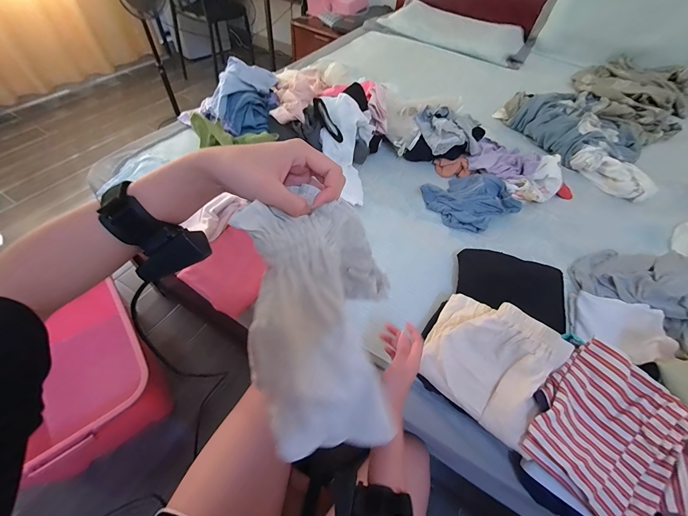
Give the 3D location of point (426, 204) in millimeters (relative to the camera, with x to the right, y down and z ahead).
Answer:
(230, -148, 823)

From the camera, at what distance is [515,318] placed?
19.28 inches

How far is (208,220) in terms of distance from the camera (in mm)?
656

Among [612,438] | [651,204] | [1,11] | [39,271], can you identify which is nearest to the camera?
[39,271]

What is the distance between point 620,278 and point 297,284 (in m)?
0.78

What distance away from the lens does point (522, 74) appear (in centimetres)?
138.3

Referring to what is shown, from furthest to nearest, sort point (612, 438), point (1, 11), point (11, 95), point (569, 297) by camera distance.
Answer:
1. point (11, 95)
2. point (1, 11)
3. point (569, 297)
4. point (612, 438)

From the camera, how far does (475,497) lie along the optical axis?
1.03 metres

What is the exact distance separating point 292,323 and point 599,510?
0.51 m

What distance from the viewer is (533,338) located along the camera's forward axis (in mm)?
476

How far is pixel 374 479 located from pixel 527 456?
0.789 feet

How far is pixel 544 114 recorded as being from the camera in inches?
40.10

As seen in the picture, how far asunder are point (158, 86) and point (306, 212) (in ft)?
8.11

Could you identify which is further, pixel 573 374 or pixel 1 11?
pixel 1 11

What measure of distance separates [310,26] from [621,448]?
2.35m

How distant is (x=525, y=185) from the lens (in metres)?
0.82

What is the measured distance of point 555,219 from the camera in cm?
83.2

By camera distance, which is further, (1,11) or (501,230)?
(1,11)

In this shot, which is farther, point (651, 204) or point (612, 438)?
point (651, 204)

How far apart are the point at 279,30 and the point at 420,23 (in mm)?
934

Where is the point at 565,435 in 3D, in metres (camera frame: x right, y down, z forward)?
(0.326, 0.262, 0.437)

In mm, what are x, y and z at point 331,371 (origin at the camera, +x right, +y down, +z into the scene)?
(-13, 114, 298)

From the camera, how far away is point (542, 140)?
103.2cm
